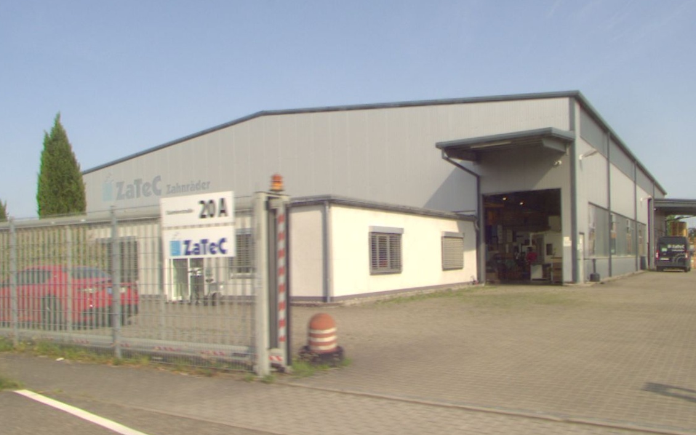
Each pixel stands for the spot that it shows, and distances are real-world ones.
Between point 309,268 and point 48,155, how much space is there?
11.0m

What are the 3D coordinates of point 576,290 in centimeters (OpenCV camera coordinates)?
(861, 268, 2296)

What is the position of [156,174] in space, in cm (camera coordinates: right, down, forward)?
(-1231, -265, 3865)

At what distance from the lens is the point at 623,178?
124ft

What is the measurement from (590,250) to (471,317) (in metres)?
16.7

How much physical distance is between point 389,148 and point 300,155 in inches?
209

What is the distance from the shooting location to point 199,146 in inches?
1450

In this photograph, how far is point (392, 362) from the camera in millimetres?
8026

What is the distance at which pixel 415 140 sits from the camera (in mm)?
29300

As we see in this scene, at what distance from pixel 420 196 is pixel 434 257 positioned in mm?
6312

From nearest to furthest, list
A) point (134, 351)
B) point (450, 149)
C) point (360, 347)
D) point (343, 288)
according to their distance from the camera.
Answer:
point (134, 351) < point (360, 347) < point (343, 288) < point (450, 149)

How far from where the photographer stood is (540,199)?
75.1 m

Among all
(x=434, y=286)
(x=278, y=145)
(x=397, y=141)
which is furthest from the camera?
(x=278, y=145)

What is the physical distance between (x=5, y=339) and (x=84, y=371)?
297 centimetres

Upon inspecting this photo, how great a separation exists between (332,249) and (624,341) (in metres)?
8.87

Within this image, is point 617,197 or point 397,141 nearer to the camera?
point 397,141

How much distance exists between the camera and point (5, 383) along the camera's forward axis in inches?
265

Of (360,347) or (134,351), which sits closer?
(134,351)

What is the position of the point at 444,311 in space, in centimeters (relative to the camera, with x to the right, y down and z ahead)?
(249, 234, 1554)

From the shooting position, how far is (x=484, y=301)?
18.3 metres

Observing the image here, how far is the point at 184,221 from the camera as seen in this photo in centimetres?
765

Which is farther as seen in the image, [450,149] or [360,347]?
[450,149]

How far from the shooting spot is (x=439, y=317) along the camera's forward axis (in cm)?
1391
